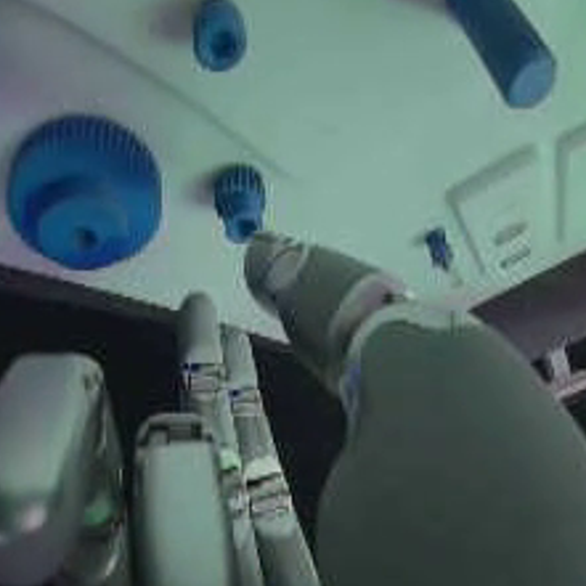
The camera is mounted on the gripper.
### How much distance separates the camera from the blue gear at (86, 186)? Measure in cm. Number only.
11.6

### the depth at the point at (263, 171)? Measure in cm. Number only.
15.0

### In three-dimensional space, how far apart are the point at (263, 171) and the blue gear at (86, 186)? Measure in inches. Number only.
2.7

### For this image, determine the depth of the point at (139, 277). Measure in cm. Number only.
18.6

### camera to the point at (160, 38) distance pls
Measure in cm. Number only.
9.0

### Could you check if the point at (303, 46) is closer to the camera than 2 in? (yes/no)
no

